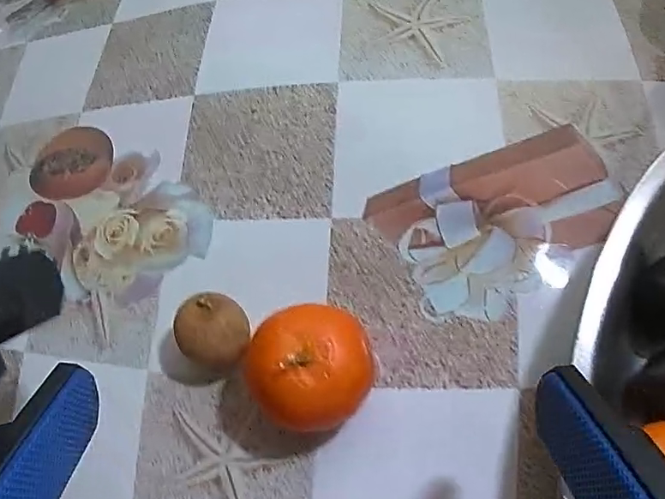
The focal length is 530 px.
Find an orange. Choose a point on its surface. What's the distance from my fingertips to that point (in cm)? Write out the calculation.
Where the fingertips would meet: at (316, 364), depth ≈ 12.9 cm
Orange: at (307, 363), depth ≈ 14.4 cm
Forward = object depth - fingertip depth = 14.4 - 12.9 = 1.5 cm
Right of the fingertips ≈ -0.2 cm
Down from the fingertips ≈ 0.4 cm
Total distance = √(forward² + right² + down²) = √(1.5² + (-0.2)² + 0.4²) = 1.6 cm
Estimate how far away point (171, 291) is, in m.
0.20
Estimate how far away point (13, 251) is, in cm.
22.5
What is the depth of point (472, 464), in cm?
15.0
